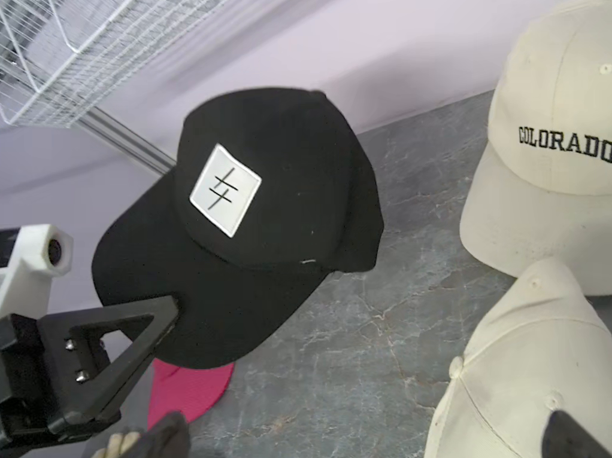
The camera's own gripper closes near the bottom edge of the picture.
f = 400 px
Only counting the approach direction, the black fabric baseball cap is forward of the fingertip plane by 0.181 m.
To grasp the black fabric baseball cap, the jaws have to slide left.
